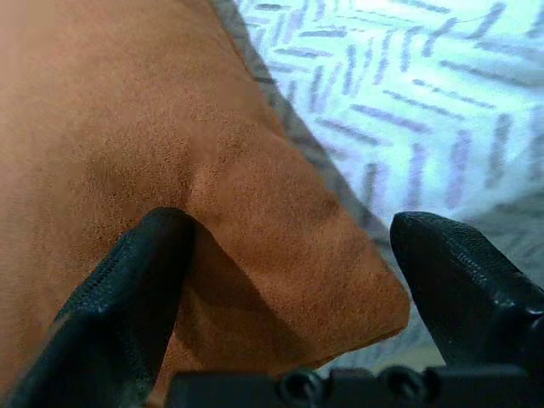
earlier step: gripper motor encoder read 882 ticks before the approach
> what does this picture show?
a soft orange-brown cushion-like item sits between two black gripper fingers, with a white and grey patterned fabric behind it.
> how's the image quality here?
it's a bit soft and grainy, with the patterned fabric much brighter than the shadowed areas.
> Judging from the image, how far is the point near [127, 110] from the point at [329, 31] (centimeters)?
12.5 cm
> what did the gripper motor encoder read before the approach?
it read 882 ticks.
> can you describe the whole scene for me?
an orange-brown item with a suede-like surface fills the left side and comes to a corner near the bottom middle. a pale fabric with short grey-purple dashes in a zigzag-like pattern lies at the upper right. two black textured gripper fingers reach in from the bottom, one on each side of the corner.
